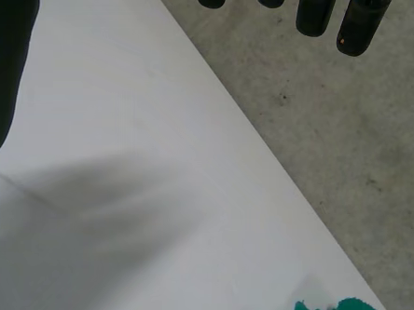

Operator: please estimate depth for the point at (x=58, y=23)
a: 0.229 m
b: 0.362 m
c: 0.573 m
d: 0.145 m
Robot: b
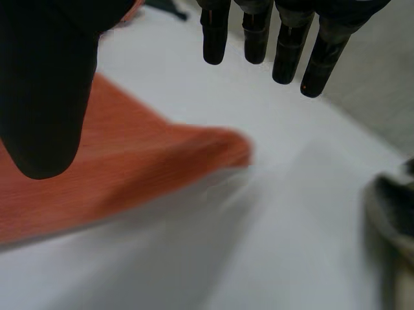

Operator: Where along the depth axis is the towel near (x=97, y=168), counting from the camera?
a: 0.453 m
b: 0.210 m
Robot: b
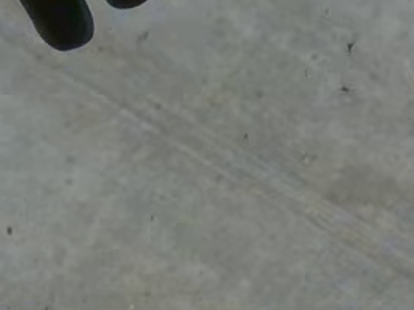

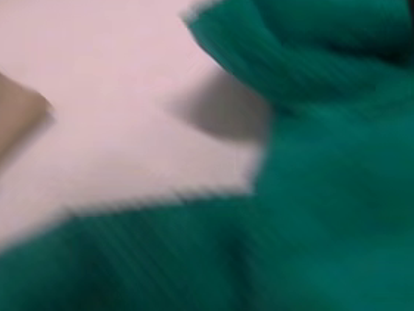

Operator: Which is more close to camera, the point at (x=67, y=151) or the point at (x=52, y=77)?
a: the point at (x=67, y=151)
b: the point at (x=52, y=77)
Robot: a
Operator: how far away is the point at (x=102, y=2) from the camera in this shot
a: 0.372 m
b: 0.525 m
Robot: b
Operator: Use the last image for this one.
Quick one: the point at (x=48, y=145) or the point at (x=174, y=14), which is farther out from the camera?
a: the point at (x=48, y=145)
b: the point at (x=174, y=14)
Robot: b
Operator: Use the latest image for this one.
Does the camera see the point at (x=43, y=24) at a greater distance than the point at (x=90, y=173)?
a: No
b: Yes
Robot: b
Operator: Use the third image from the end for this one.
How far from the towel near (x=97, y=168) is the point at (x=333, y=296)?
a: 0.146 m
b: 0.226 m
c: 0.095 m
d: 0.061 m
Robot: b
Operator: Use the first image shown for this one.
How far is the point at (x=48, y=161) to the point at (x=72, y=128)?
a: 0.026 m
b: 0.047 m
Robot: b
